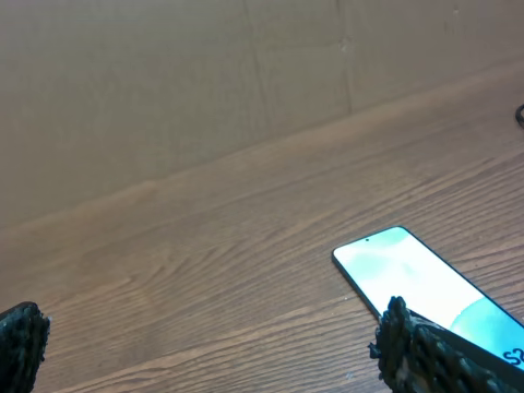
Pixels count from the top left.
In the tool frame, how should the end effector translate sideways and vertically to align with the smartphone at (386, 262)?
15.1cm to the right, 11.6cm down
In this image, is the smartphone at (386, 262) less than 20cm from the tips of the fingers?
no
